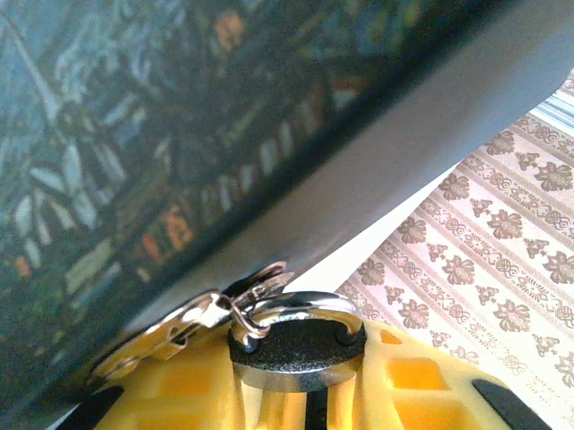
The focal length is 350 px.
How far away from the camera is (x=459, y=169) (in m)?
0.826

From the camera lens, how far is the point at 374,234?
70.8 cm

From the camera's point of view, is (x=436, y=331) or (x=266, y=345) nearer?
(x=266, y=345)

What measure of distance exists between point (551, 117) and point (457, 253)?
1.185 feet

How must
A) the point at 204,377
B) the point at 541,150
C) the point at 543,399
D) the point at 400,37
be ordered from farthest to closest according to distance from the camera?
1. the point at 541,150
2. the point at 543,399
3. the point at 204,377
4. the point at 400,37

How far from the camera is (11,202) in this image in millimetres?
50

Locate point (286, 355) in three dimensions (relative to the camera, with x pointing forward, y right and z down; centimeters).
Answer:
(7.0, -0.1, 2.8)

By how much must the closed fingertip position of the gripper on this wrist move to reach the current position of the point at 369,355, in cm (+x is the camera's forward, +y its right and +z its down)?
(-2.1, 1.5, -0.5)

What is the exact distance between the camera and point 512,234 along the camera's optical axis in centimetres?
75.3

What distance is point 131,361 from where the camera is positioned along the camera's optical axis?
6.3cm

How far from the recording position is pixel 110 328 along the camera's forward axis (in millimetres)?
53

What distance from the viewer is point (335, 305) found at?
0.241ft

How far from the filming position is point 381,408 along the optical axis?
0.057 meters

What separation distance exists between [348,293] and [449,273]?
238 millimetres

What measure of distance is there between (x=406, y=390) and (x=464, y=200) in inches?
33.11

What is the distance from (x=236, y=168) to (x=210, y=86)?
11mm

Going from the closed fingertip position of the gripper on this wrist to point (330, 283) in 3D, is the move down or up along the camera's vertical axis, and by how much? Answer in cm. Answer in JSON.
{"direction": "down", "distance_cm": 10.9}

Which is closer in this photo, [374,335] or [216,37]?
[216,37]

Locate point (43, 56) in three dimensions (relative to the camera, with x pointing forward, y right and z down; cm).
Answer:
(4.7, -3.4, -2.2)

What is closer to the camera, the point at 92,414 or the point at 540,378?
the point at 92,414

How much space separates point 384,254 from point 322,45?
84.5 cm

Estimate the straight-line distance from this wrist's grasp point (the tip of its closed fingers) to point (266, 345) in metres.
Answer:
0.020

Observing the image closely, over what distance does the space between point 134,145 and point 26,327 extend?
1.33 inches

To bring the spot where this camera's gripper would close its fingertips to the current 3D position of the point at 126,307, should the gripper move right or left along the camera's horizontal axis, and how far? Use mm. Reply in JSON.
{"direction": "left", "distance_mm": 27}

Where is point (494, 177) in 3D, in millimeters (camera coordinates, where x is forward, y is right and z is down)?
(793, 468, -86)

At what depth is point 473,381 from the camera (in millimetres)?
62

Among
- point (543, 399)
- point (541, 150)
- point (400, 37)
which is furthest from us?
point (541, 150)
